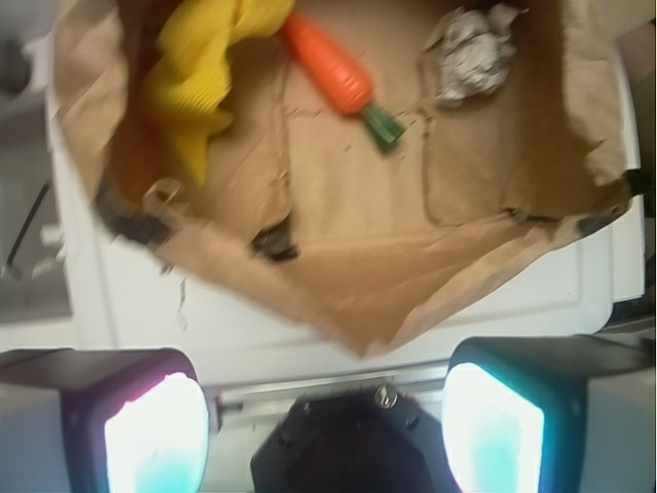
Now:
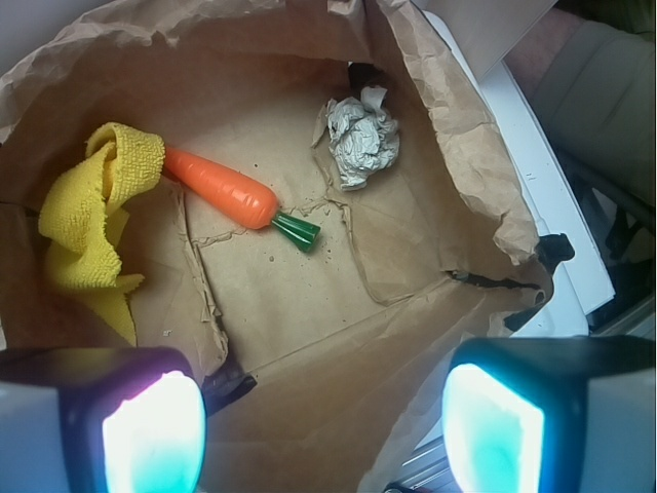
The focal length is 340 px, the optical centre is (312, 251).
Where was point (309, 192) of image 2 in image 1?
[402, 97]
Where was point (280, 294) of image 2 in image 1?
[346, 181]
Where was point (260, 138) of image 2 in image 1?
[374, 28]
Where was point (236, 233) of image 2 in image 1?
[323, 113]
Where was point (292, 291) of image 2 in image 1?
[357, 182]
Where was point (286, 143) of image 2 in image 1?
[398, 41]
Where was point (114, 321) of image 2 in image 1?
[190, 158]
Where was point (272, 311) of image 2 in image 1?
[334, 194]
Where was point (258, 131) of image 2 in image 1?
[374, 22]
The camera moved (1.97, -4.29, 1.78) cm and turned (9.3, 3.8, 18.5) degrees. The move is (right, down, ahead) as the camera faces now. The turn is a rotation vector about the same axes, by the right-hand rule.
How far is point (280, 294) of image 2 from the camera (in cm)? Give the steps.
In image 1: (346, 181)
Lens distortion: small
Without the rotation = (346, 181) rotated by (-9.3, -3.8, -18.5) degrees = (309, 233)
Shift in y = 233 - 294 = -61 px
Pixels from centre = 233 - 251 = -18 px
Depth = (focal length * move down - pixels from centre * move ahead) / shift = (340 * (-4.29) - (-18) * 1.78) / (-61) = (-1458.6 - (-32.04)) / (-61) = -1426.56 / (-61) = 23.4 cm
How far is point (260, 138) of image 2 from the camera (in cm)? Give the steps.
In image 1: (374, 28)
Lens distortion: too large to triangulate
Estimated depth: about 24.4 cm
